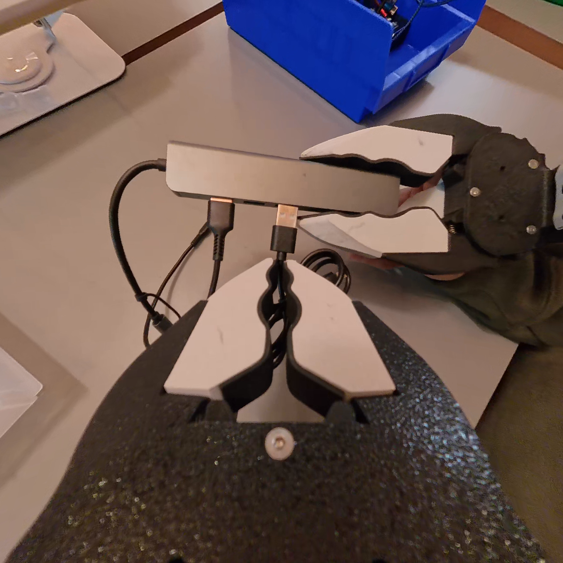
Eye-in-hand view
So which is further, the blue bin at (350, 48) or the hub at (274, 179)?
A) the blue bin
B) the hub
A

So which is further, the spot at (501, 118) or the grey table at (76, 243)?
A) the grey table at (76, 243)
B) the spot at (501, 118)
B

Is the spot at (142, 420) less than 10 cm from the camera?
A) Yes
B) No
A

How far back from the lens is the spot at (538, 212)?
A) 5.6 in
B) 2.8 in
A

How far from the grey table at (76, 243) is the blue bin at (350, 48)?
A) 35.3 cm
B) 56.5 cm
A

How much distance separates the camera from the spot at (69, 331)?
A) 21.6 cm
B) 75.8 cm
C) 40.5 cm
A

